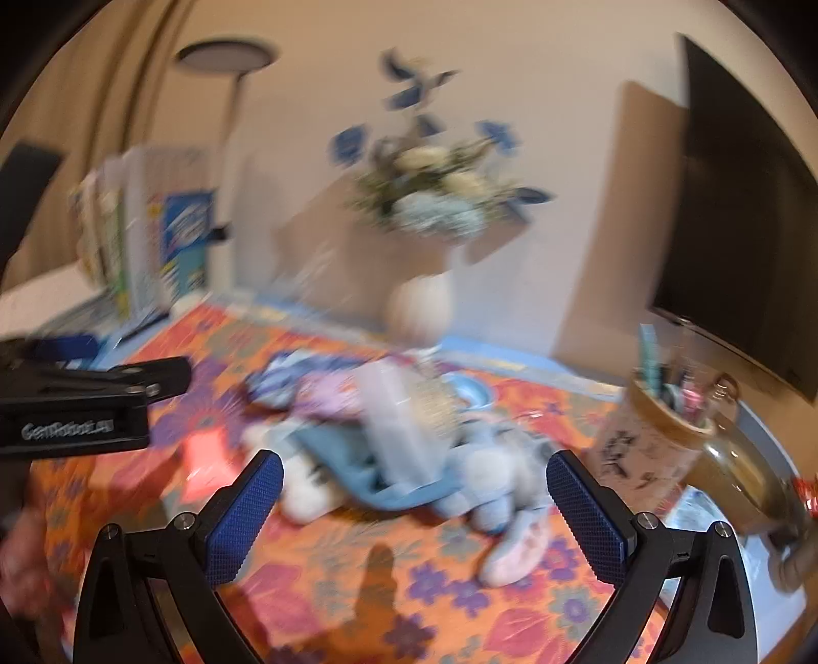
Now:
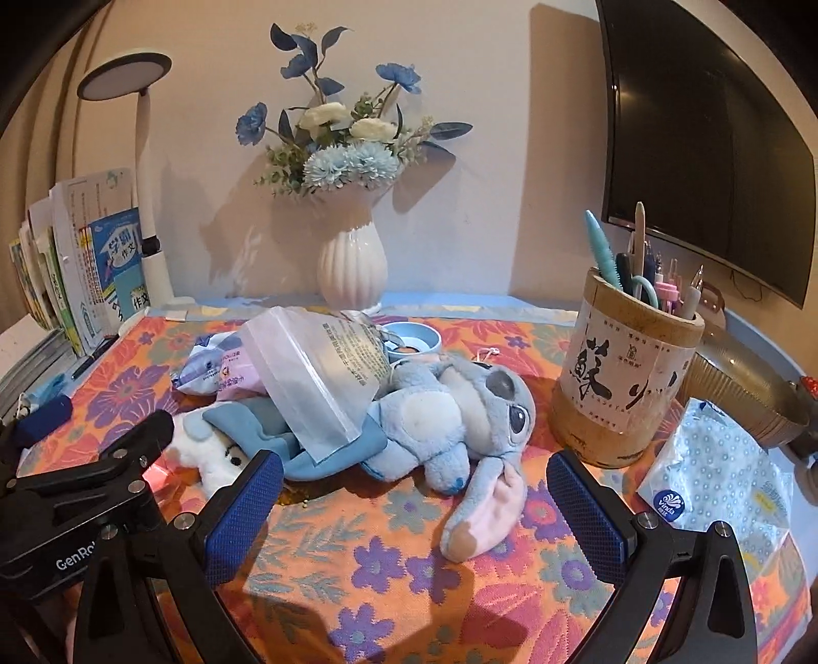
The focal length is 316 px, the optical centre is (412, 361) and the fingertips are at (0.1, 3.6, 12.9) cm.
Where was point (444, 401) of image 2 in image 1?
[500, 462]
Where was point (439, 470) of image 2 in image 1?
[486, 514]
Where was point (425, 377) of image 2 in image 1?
[486, 437]
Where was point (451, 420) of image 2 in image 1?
[504, 478]
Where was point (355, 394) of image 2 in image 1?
[439, 446]
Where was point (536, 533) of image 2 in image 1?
[550, 574]
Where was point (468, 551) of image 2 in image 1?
[500, 581]
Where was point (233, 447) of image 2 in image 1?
[319, 469]
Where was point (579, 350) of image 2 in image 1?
[609, 436]
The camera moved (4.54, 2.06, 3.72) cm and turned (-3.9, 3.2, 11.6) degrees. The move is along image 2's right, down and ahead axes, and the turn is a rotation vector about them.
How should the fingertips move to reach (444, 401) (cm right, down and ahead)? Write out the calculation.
Same point in image 1: (500, 462)
Lens distortion: too large to triangulate
Depth by eye ~ 18.7 cm
Right of the camera = (x - centre x) * depth / focal length = (444 - 412) * 18.7 / 316 = 1.9 cm
Down from the camera = (y - centre y) * depth / focal length = (401 - 361) * 18.7 / 316 = 2.4 cm
From the fingertips = (right, down, depth) - fingertips = (1.9, 2.4, 18.7) - (0.1, 3.6, 12.9) = (1.8, -1.2, 5.8) cm
Is that point where the fingertips would close? no
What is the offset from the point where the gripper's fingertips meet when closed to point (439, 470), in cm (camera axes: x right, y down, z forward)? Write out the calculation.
Same point in image 1: (486, 514)
Lens distortion: too large to triangulate
Depth by eye ~ 17.1 cm
Right of the camera ~ 1.5 cm
Down from the camera ~ 6.1 cm
From the fingertips = (right, down, depth) - fingertips = (1.5, 6.1, 17.1) - (0.1, 3.6, 12.9) = (1.4, 2.5, 4.2) cm
Is that point where the fingertips would close? no
